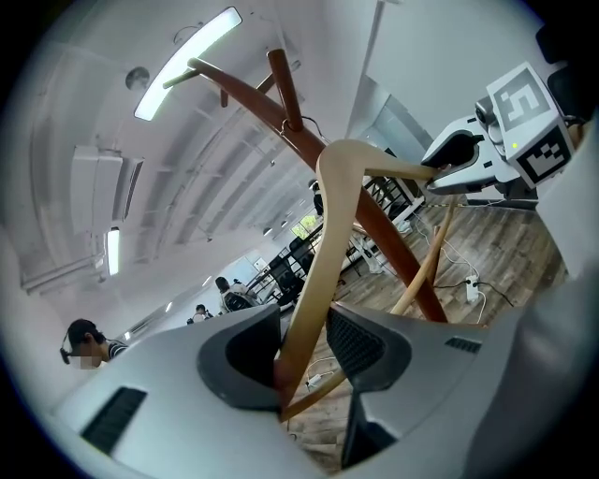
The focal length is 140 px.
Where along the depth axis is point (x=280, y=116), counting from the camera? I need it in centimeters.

Around 15.8 cm.

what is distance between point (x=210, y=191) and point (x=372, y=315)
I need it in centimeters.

Around 390.0 cm.

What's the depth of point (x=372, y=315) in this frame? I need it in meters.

Around 0.066 m.

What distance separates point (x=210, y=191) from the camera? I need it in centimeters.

Around 301.6 cm.

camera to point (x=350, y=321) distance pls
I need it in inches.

Around 2.7 in.

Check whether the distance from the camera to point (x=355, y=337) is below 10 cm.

Yes.

